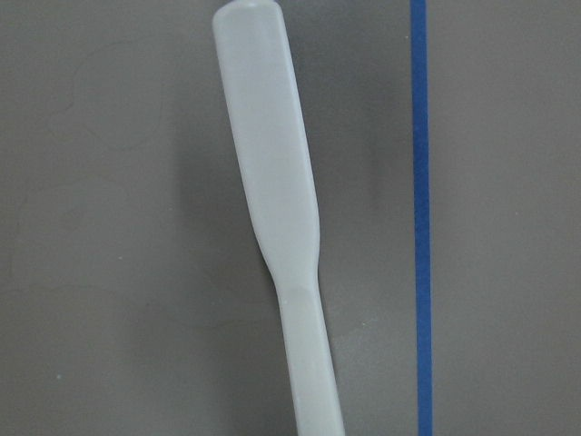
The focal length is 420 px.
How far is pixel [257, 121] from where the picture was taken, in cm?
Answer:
23.1 cm.
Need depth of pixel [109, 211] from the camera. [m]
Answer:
0.286 m.
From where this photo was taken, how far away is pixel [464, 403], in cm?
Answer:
29.2 cm.
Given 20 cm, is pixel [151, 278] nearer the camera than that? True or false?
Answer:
False.
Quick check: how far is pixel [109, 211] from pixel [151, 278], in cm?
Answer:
5.4 cm.
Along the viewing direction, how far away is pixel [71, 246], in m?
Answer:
0.290 m.
